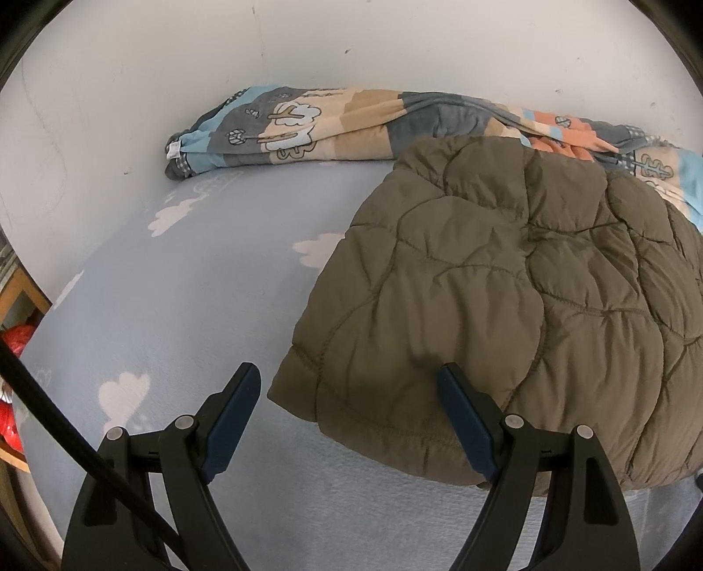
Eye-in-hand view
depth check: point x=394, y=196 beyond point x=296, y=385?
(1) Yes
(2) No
1
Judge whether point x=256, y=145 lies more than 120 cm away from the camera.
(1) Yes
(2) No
2
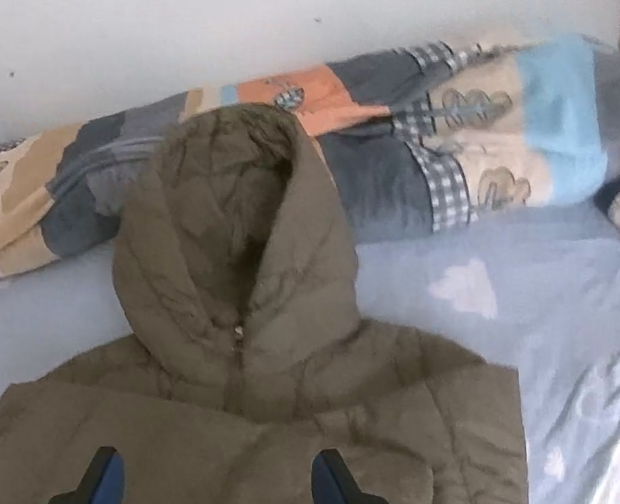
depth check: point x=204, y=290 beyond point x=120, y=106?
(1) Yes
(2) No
2
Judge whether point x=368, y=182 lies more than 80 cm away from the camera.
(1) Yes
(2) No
2
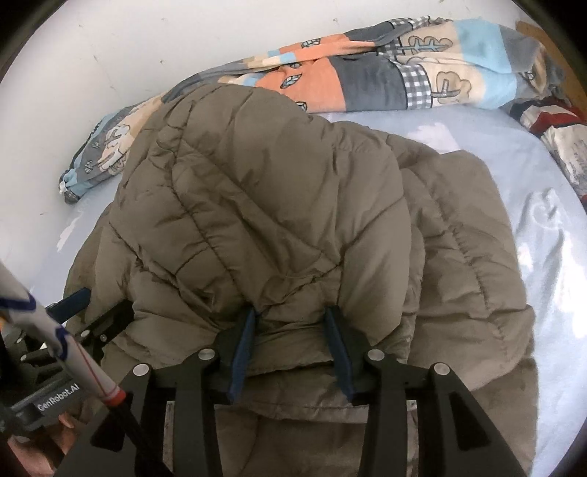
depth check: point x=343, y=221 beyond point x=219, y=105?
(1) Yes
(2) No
2
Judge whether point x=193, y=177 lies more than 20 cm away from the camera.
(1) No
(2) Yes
1
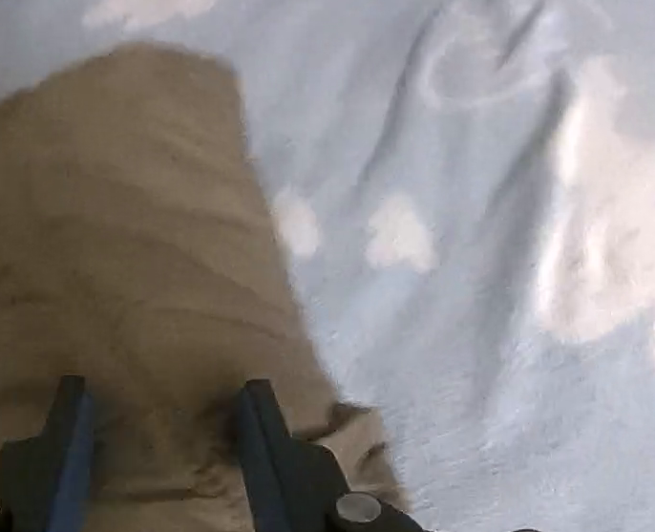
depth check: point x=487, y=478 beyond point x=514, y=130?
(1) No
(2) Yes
1
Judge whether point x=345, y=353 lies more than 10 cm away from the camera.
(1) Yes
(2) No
1
